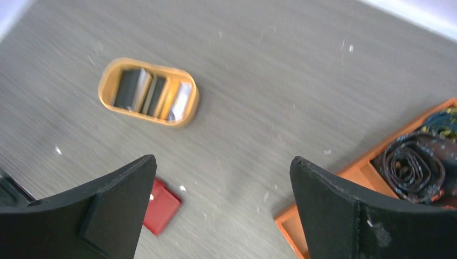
(1) Do you know how far the fingertips are from the card holder located at (160, 208)? No need to be exact.
Solution: ~31 cm
